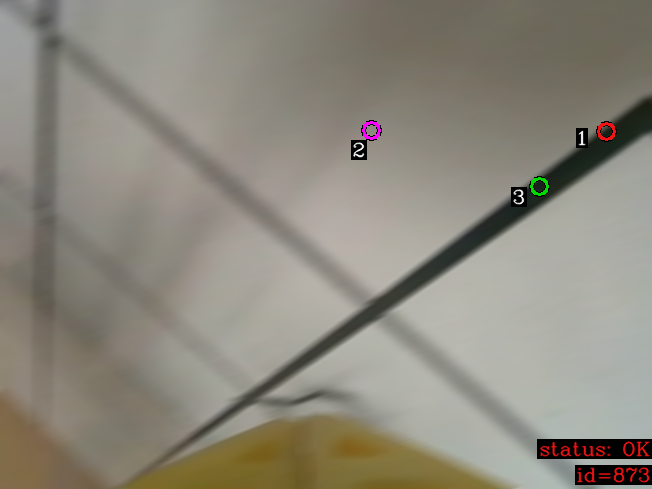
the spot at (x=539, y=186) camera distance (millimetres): 102
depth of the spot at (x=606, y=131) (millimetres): 90
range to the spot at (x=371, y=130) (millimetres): 114
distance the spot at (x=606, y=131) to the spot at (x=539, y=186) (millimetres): 15
